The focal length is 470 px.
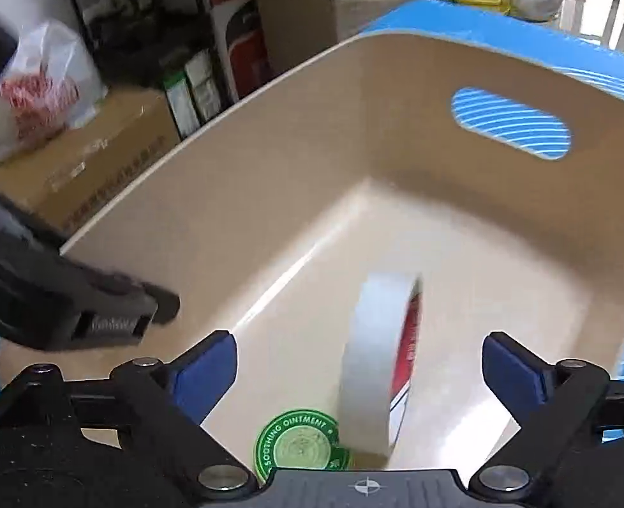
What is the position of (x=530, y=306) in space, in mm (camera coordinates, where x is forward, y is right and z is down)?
(268, 132, 33)

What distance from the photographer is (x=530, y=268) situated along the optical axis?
11.24 inches

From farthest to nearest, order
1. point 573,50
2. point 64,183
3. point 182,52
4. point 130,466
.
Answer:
point 182,52 → point 64,183 → point 573,50 → point 130,466

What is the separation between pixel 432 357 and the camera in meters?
0.26

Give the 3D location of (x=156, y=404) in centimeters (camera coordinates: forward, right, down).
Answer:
(7.9, -2.8, 2.7)

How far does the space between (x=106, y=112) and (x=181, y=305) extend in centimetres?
88.2

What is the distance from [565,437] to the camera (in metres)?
0.06

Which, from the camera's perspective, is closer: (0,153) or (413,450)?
(413,450)

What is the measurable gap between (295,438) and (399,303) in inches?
3.51

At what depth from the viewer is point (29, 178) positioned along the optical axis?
858 mm

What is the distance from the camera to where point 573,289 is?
0.27 metres

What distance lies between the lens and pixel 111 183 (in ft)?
3.08

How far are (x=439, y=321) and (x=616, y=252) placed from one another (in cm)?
11.4

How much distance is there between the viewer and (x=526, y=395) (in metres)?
0.10

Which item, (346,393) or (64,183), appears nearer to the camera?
(346,393)

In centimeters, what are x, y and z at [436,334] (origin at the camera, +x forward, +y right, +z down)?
(26.9, 7.2, 4.7)

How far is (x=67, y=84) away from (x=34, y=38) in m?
0.14

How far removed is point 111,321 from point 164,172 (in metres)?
0.09

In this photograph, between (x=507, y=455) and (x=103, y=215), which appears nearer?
(x=507, y=455)

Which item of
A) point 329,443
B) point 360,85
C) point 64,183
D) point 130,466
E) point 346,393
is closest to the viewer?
point 130,466

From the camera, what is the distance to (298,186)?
300mm

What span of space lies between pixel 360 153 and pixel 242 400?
18.4cm

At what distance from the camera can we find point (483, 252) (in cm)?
29.9
